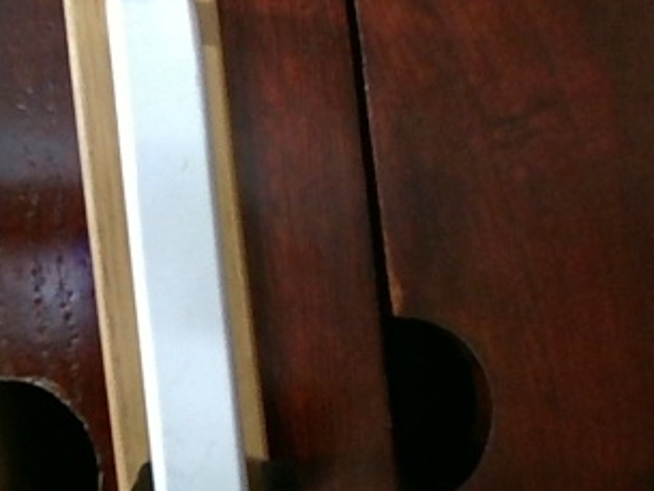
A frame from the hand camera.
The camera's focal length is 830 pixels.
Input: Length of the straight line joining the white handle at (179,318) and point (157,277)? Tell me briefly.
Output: That's roughly 0.3 inches.
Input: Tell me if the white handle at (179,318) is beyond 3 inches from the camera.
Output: Yes.
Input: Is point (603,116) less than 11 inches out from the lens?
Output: Yes.
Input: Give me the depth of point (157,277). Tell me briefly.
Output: About 5.3 inches from the camera.
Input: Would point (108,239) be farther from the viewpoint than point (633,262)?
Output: No.
